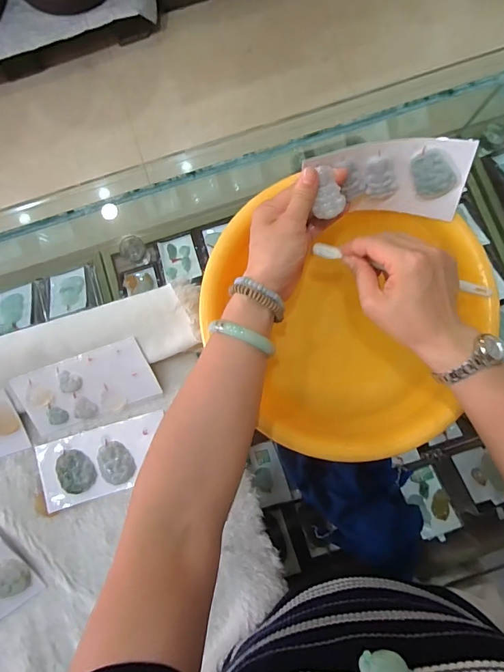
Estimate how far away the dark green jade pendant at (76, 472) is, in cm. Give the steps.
Edges: (75, 449), (75, 494)
Real size ≈ 5.3 cm
Size in the image = 494 - 449 = 45 px
Focal length ≈ 400 px
Distance = focal length * real size / size in the image = 400 * 5.3 / 45 = 47.1 cm
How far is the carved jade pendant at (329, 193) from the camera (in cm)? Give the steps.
Edges: (328, 166), (325, 220)
Real size ≈ 5.1 cm
Size in the image = sqrt((328 - 325)^2 + (220 - 166)^2) = 54 px
Distance = focal length * real size / size in the image = 400 * 5.1 / 54 = 37.8 cm
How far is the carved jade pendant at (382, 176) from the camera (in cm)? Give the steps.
Edges: (380, 157), (380, 200)
Real size ≈ 4.2 cm
Size in the image = 200 - 157 = 43 px
Distance = focal length * real size / size in the image = 400 * 4.2 / 43 = 39.1 cm
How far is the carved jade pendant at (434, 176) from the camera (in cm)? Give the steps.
Edges: (433, 148), (433, 199)
Real size ≈ 4.8 cm
Size in the image = 199 - 148 = 51 px
Distance = focal length * real size / size in the image = 400 * 4.8 / 51 = 37.6 cm
